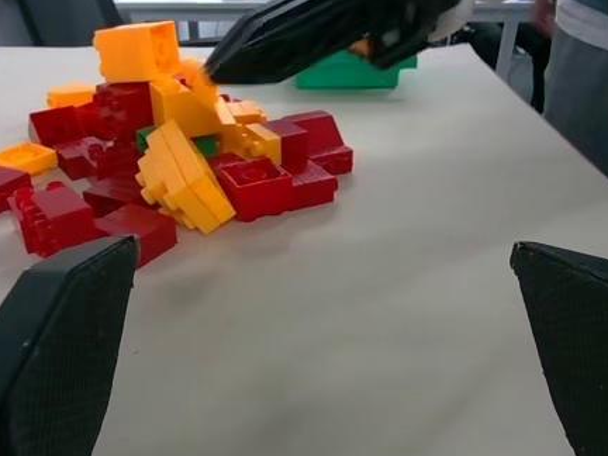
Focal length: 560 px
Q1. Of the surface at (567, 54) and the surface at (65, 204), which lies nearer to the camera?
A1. the surface at (65, 204)

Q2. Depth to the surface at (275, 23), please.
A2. 24.0 centimeters

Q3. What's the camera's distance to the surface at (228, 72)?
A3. 25.4 centimeters

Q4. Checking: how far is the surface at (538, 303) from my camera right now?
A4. 9.6 centimeters

